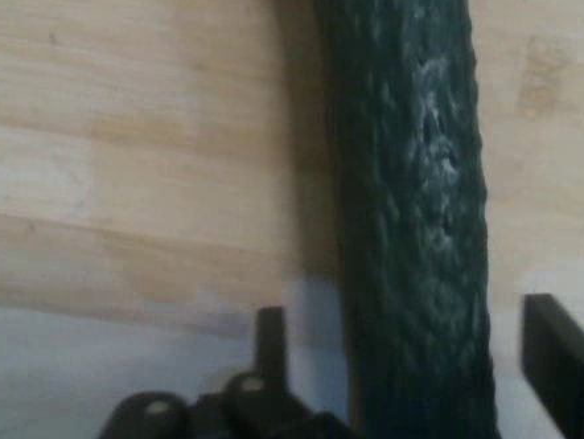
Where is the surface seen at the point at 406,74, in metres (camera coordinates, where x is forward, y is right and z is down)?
(0.167, 0.024, -0.030)

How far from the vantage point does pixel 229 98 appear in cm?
20.2

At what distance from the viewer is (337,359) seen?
0.679 ft

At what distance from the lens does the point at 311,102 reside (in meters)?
0.204

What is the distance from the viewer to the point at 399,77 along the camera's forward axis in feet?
0.549

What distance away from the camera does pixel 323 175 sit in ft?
0.673

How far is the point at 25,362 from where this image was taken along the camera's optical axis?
20.0 centimetres

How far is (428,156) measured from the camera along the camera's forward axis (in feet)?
0.554

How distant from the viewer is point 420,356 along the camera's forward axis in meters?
0.171

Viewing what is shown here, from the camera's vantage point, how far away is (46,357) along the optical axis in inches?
7.88
